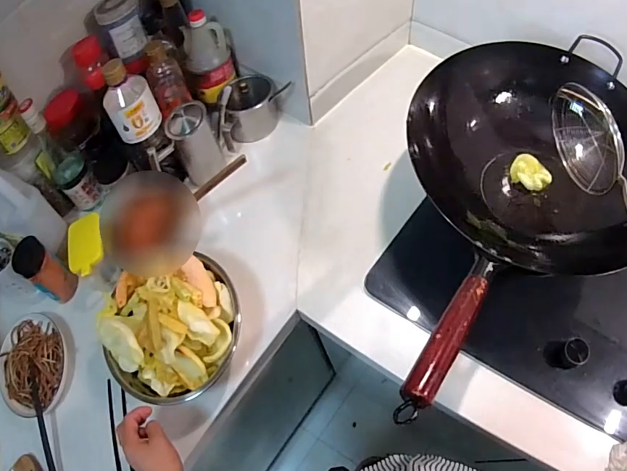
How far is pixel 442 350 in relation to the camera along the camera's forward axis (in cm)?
38.4

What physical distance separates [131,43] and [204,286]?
1.624ft

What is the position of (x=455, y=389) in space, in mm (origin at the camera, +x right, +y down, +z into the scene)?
(181, 205, 542)

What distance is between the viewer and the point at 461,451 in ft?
3.645

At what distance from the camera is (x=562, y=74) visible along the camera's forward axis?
617 millimetres

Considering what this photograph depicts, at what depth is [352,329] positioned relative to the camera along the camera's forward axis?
615 millimetres

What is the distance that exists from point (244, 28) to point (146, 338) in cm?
56.1

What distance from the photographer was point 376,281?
2.119ft

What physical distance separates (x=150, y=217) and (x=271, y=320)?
25.1cm

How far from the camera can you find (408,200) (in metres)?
0.740

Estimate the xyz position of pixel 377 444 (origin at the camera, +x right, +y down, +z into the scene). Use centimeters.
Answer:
(16.5, 62.7, 122.9)

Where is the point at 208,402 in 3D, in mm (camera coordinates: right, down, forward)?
(-161, 229, 593)

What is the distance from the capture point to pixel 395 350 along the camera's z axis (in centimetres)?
59.0

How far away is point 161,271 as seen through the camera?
589mm

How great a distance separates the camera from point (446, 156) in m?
0.529
